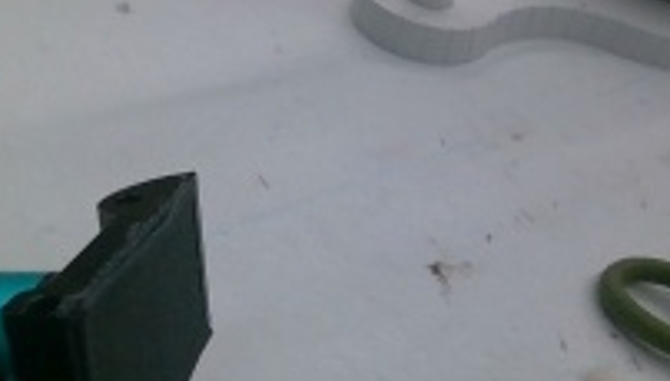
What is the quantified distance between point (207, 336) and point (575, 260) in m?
0.137

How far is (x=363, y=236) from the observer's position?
201 mm

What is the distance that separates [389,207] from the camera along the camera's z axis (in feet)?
0.696

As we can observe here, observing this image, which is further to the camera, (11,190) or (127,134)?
(127,134)

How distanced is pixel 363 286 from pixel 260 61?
105 mm

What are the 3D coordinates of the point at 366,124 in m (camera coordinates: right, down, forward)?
(0.011, -0.022, 0.240)

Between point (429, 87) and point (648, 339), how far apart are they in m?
0.121

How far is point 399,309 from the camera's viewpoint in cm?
18.3

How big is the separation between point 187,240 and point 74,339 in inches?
1.16

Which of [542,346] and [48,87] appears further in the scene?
[48,87]

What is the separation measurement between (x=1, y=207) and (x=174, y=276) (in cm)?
11.5

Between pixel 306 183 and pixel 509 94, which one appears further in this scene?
pixel 509 94

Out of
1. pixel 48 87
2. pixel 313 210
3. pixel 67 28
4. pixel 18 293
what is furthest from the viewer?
pixel 67 28

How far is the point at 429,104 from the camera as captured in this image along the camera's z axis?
256mm

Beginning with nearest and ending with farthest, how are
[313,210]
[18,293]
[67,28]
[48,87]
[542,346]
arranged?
[18,293], [542,346], [313,210], [48,87], [67,28]

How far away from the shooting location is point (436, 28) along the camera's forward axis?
10.70 inches

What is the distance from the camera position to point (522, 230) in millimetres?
214

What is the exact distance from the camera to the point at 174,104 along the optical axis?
23.1 cm

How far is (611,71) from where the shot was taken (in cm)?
29.7

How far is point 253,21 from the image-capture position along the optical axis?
10.91 inches

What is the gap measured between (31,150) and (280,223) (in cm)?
7.2

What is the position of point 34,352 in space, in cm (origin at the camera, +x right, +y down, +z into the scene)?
(-2.9, 1.6, 7.1)

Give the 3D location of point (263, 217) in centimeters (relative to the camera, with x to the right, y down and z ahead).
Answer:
(-1.9, 0.7, 20.0)
